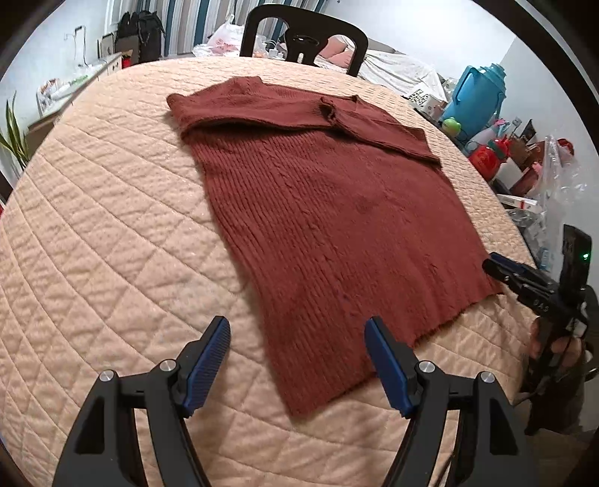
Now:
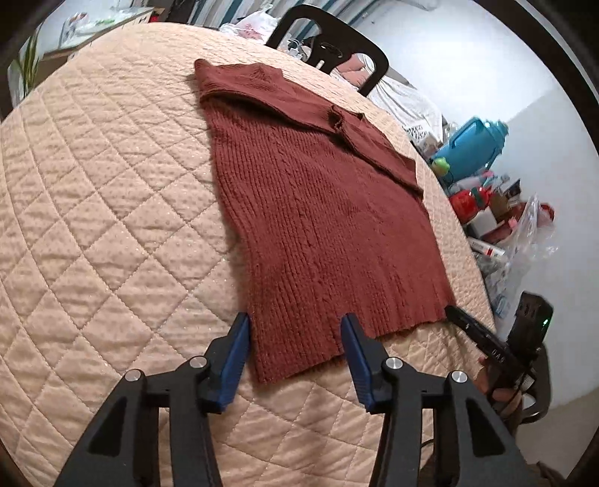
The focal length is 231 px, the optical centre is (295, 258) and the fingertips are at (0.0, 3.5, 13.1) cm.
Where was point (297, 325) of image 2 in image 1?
[326, 350]
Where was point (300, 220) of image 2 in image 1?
[313, 234]
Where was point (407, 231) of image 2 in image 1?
[433, 209]
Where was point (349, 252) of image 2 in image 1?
[372, 254]
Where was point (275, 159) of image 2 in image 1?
[272, 175]
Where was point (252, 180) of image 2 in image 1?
[252, 206]
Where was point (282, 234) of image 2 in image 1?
[295, 256]
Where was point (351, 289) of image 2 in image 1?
[382, 295]
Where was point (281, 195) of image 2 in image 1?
[286, 213]
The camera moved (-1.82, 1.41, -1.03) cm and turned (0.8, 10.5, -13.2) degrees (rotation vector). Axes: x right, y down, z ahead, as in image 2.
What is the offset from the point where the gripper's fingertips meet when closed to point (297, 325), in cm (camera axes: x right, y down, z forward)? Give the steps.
In image 1: (326, 350)
Lens distortion: small
Corrected for the turn = (326, 350) rotated by (-0.8, -10.5, 13.2) degrees = (262, 354)
Shift in x = 262 - 297 = -35 px
Pixels from centre = 262 - 295 = -33 px
Depth = (focal length × move right - pixels from centre × move ahead) / shift = (231 × (-1.82) - (-33) × (-1.03)) / (-35) = (-420.42 - 33.99) / (-35) = -454.41 / (-35) = 13.0 cm
Right of the camera = (x - centre x) × depth / focal length = (297 - 295) × 13.0 / 231 = 0.1 cm
Down from the camera = (y - centre y) × depth / focal length = (325 - 258) × 13.0 / 231 = 3.8 cm
From the fingertips = (right, down, depth) - fingertips = (0.1, 3.8, 13.0) - (0.0, 3.5, 13.1) = (0.1, 0.3, -0.1) cm
Is that point where the fingertips would close? yes
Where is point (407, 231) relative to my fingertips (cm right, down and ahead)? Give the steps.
In image 1: (433, 209)
Lens distortion: too large to triangulate
Estimated depth ≈ 26.1 cm
Right of the camera ≈ 14.0 cm
Down from the camera ≈ -3.3 cm
From the fingertips = (right, down, depth) - fingertips = (14.0, -3.3, 26.1) - (0.0, 3.5, 13.1) = (14.0, -6.8, 13.0) cm
Is that point where the fingertips would close? no
